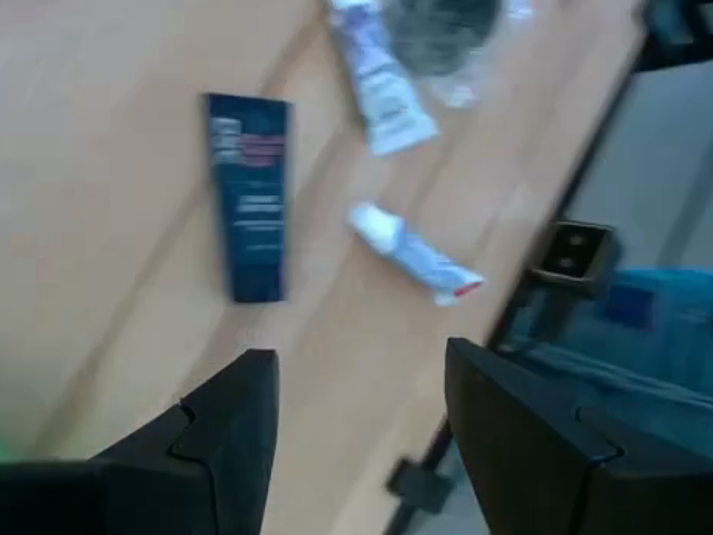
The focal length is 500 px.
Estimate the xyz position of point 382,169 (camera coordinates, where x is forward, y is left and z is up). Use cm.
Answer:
(30.0, -1.4, 5.8)

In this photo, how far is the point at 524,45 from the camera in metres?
0.352

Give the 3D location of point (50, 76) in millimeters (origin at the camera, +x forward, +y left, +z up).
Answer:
(199, 129, 80)

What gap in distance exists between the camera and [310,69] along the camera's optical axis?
10.45 inches

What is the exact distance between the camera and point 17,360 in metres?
0.206

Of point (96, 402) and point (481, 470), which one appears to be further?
point (96, 402)

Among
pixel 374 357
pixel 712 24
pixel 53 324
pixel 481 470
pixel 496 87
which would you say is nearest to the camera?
pixel 481 470

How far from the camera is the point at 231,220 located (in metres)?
0.232

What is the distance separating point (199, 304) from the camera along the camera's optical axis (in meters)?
0.249

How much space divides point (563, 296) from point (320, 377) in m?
0.180

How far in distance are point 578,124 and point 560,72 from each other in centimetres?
4.4

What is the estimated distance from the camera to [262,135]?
0.246m

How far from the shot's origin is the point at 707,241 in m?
2.522

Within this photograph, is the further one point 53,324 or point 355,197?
point 355,197

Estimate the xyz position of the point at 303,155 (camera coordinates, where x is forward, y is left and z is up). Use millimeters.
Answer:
(270, 29, 60)

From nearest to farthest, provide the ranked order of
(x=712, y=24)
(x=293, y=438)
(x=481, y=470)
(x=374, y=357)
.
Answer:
(x=481, y=470)
(x=293, y=438)
(x=374, y=357)
(x=712, y=24)

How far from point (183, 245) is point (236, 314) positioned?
0.046m

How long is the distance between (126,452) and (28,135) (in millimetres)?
193

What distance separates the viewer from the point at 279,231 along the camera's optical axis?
0.792ft

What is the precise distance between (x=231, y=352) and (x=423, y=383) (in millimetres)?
141

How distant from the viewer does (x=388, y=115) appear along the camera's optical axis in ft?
0.919

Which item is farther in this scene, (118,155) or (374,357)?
(374,357)

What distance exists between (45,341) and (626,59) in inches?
17.91
